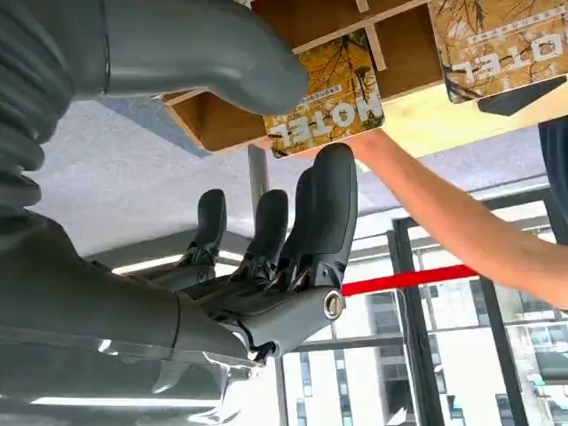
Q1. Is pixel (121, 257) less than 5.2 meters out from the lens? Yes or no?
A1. yes

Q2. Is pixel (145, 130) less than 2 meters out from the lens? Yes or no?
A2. yes

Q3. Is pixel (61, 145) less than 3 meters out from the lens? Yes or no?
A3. yes

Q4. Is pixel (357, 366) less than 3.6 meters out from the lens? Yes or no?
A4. yes

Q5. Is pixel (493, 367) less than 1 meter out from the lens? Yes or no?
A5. no

